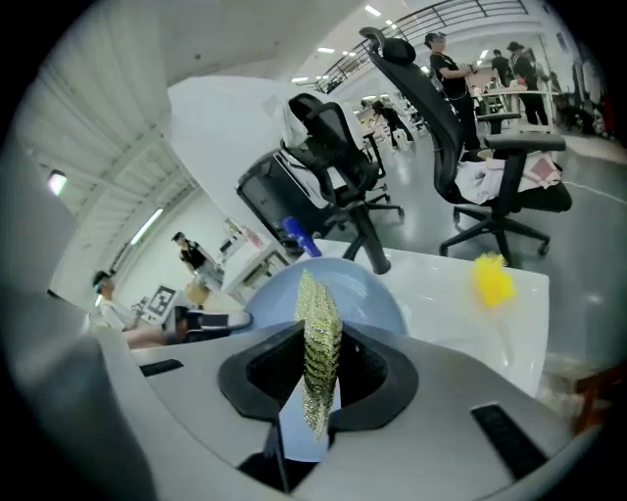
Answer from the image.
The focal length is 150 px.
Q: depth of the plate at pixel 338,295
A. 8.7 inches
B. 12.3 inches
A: A
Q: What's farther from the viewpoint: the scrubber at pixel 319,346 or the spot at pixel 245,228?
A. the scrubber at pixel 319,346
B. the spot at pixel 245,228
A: B
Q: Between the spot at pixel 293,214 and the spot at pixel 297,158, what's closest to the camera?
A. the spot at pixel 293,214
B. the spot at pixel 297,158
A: B
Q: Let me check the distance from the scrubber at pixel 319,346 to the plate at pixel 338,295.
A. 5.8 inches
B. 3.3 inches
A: A
